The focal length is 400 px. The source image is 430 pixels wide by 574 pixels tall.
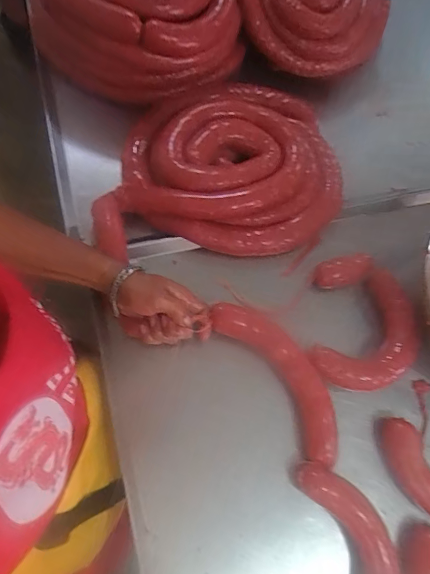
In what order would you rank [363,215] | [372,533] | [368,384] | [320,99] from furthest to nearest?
[320,99] → [363,215] → [368,384] → [372,533]

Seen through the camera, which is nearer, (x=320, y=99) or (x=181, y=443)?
(x=181, y=443)

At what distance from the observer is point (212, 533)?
0.459 meters

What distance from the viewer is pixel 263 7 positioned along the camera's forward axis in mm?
610

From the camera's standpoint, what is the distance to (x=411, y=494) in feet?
1.609

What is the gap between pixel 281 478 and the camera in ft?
1.565

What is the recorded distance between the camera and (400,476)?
49.8 cm

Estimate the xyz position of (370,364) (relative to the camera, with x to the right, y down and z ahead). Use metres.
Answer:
(0.202, 0.100, 0.517)

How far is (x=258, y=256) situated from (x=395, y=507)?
1.196ft

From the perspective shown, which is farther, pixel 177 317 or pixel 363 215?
pixel 363 215

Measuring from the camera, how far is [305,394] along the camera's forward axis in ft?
1.618

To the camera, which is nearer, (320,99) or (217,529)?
(217,529)

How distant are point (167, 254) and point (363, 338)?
0.294 meters

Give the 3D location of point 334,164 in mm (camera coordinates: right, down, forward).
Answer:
(192, -195, 634)

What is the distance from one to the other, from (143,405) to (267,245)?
278 millimetres

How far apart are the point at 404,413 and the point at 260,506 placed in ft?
0.757

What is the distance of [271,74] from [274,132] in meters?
0.206

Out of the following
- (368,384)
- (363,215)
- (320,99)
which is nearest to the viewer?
(368,384)

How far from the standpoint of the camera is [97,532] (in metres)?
0.484

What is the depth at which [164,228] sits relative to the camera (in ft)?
1.854

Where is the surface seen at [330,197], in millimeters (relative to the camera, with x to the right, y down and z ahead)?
(179, -138, 612)

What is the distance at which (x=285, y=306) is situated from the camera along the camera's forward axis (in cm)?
56.7

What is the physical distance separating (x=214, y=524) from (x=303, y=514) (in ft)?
0.348
